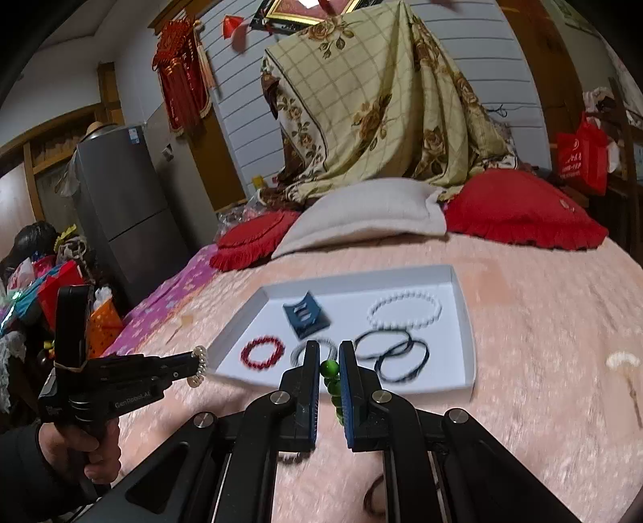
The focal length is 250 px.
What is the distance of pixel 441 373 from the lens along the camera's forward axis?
8.64 inches

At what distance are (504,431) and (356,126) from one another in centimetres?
110.8

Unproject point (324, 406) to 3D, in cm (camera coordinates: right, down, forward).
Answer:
(0.1, 12.3, 23.3)

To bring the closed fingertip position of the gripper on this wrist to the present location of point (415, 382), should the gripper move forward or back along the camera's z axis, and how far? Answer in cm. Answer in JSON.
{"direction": "forward", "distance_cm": 9.2}

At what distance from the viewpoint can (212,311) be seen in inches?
20.21

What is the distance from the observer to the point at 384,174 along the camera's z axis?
0.87 metres

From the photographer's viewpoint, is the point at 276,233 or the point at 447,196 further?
the point at 447,196

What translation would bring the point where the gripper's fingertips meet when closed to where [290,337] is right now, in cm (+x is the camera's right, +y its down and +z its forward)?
(-4.8, 3.8, 22.0)

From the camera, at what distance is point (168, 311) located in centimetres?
60.8

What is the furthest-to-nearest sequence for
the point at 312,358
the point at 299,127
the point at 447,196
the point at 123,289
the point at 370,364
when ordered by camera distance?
the point at 123,289
the point at 299,127
the point at 447,196
the point at 370,364
the point at 312,358

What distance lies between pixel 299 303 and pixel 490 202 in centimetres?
43.7

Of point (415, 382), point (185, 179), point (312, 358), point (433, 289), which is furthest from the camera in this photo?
point (185, 179)

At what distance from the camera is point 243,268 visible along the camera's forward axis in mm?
685

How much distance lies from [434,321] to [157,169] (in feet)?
7.31

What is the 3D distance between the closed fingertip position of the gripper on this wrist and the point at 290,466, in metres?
0.14

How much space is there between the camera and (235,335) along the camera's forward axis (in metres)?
0.38

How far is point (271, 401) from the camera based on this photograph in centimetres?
7.6

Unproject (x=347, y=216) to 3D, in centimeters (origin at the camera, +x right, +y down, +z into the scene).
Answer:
(5.3, -15.4, 53.5)

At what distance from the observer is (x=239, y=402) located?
0.27 metres

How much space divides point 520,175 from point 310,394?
2.085 feet

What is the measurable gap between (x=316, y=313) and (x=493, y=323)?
0.23 meters

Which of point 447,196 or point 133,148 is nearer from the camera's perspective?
point 447,196

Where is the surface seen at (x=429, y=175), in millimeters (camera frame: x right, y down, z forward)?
(450, -465, 909)

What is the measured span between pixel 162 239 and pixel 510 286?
1793 millimetres

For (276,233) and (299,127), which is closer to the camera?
(276,233)

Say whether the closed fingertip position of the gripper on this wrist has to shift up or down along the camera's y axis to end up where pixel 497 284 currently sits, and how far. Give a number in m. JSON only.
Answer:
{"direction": "up", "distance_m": 0.038}

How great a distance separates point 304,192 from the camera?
1.01 metres
